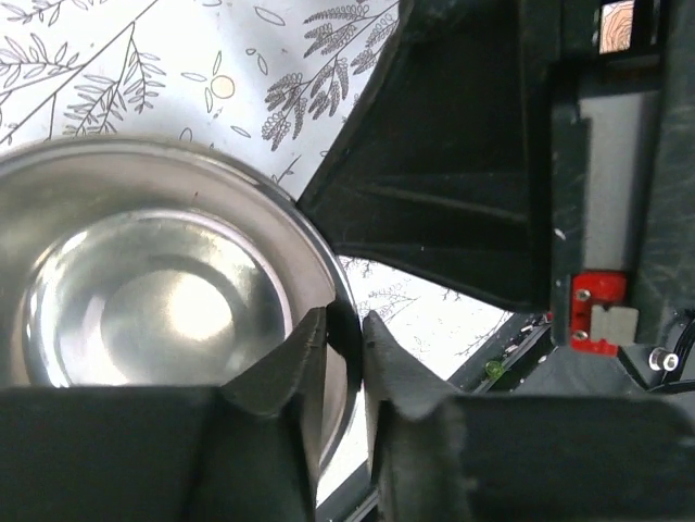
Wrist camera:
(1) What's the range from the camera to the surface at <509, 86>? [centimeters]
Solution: About 7.7cm.
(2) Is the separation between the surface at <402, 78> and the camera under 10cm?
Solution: Yes.
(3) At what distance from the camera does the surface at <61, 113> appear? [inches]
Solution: About 6.2in.
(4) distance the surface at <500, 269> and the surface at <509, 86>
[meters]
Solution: About 0.040m.
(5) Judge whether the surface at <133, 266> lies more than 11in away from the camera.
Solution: No.
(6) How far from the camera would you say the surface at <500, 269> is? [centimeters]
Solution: About 9.8cm.
